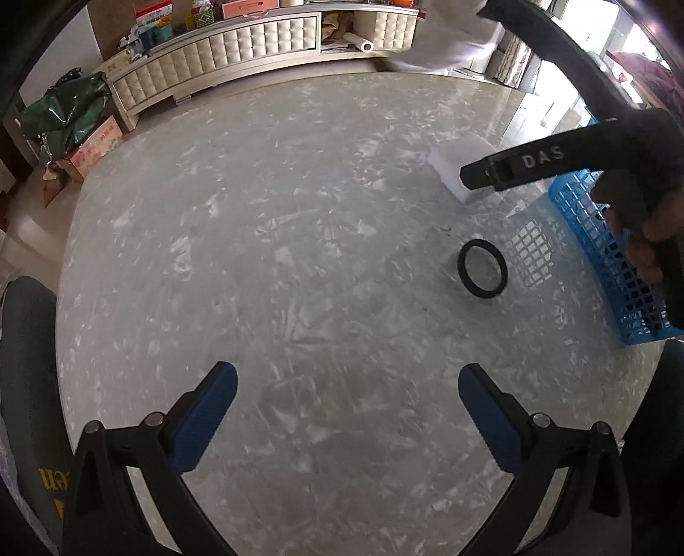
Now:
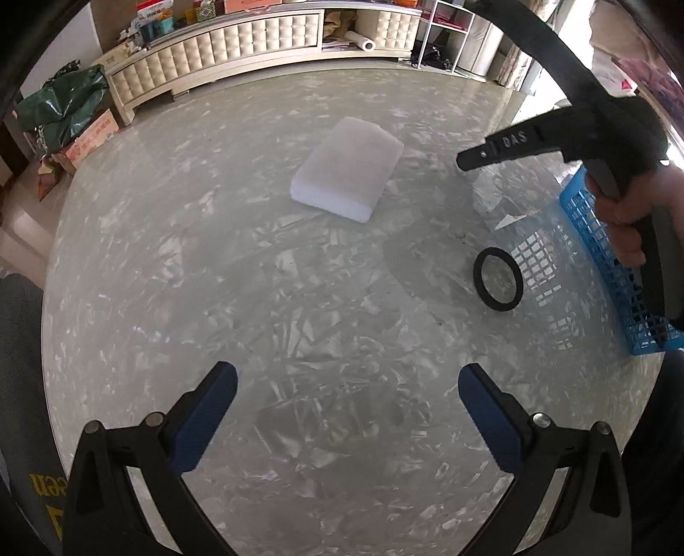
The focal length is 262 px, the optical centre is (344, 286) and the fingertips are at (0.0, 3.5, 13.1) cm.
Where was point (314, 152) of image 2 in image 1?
[311, 155]
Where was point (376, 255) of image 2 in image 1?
[366, 248]
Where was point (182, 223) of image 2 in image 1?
[190, 223]
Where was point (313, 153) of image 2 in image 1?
[310, 155]
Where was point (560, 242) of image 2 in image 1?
[549, 233]
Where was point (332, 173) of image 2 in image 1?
[328, 174]
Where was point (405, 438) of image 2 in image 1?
[394, 416]
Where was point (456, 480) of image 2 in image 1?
[444, 459]
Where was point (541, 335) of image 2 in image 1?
[527, 322]
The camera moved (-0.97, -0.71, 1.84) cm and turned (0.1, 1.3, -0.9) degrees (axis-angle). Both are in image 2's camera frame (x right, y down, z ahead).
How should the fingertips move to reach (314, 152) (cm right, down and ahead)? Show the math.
In image 1: (311, 155)
Lens distortion: too large to triangulate
Depth by eye ≈ 21.3 cm
Right of the camera ≈ -2.7 cm
Down from the camera ≈ -12.0 cm
From the fingertips = (right, down, depth) - fingertips = (-2.7, -12.0, 21.3) - (0.0, 3.5, 13.1) = (-2.7, -15.5, 8.2) cm
Between the fingers? no
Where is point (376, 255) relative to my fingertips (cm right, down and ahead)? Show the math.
In image 1: (366, 248)
Lens distortion: small
With the camera's turn undone = (366, 248) rotated by (-0.1, -1.3, 0.9) degrees = (361, 249)
Disparity in x = 361 - 376 = -15 px
Pixels from centre = 361 - 344 = 17 px
Depth = (focal length × move right - pixels from centre × move ahead) / disparity = (262 × (-0.97) - 17 × 1.84) / (-15) = (-254.14 - 31.28) / (-15) = -285.42 / (-15) = 19.0 cm
Right of the camera = (x - centre x) × depth / focal length = (376 - 344) × 19.0 / 262 = 2.3 cm
Down from the camera = (y - centre y) × depth / focal length = (255 - 286) × 19.0 / 262 = -2.2 cm
From the fingertips = (right, down, depth) - fingertips = (2.3, -2.2, 19.0) - (0.0, 3.5, 13.1) = (2.3, -5.7, 5.9) cm
Between the fingers? no
